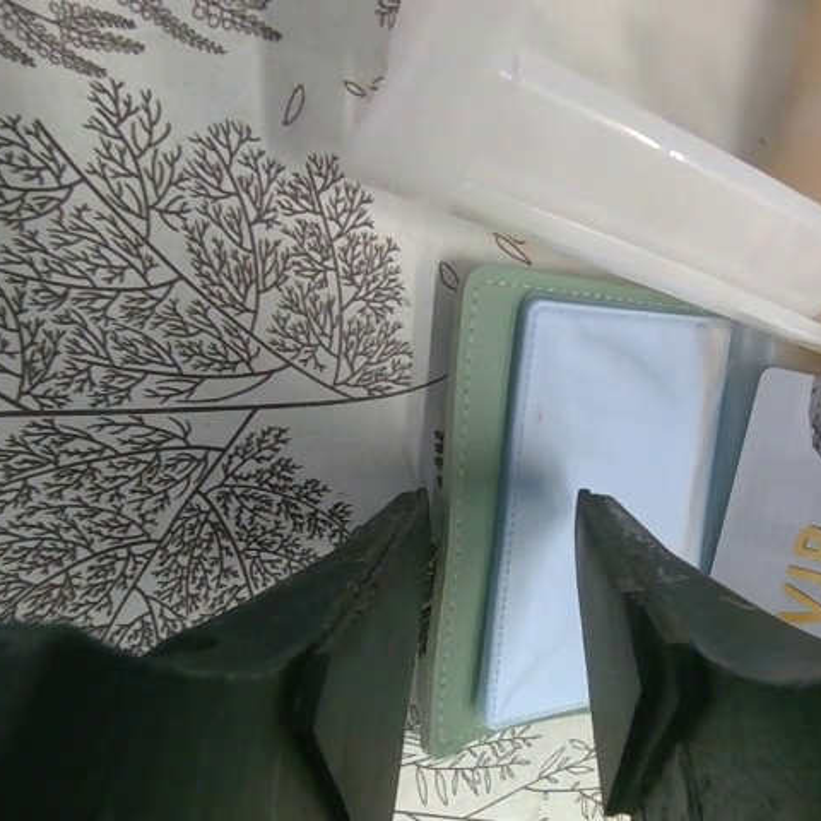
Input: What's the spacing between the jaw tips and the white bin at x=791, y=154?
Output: About 4.5 in.
